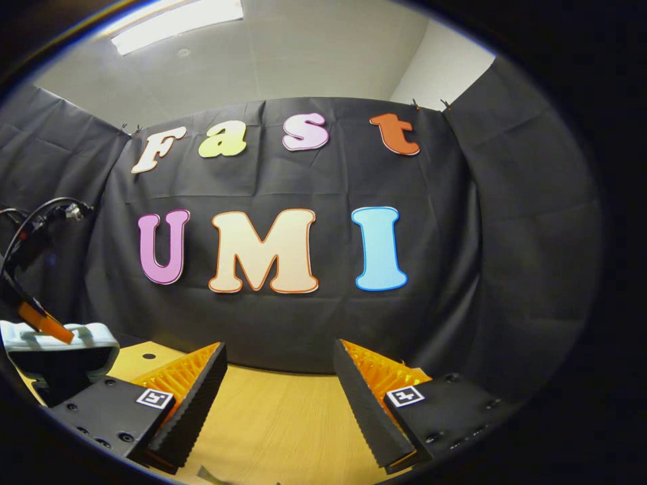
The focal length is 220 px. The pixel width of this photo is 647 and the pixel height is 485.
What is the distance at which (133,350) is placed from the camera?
493 millimetres

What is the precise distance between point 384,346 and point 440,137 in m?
1.00

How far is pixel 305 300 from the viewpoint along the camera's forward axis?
643 millimetres

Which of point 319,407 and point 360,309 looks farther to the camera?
point 360,309

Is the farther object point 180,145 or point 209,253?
point 180,145

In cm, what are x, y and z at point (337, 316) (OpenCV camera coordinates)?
(5.0, 25.8, 63.5)

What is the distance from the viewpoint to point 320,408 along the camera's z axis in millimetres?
420

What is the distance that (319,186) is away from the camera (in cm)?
74.1

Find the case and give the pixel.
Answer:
(59, 349)

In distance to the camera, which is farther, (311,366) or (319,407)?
(311,366)

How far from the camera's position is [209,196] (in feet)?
2.33

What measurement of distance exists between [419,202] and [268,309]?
0.67 meters

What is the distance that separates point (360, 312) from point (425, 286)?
241 mm

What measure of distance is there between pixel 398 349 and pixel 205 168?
1078 mm

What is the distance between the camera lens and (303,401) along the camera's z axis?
0.45m

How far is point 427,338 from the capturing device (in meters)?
0.64

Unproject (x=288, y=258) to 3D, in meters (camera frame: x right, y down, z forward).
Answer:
(-0.110, 0.057, 0.669)

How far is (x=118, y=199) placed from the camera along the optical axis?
2.231 ft
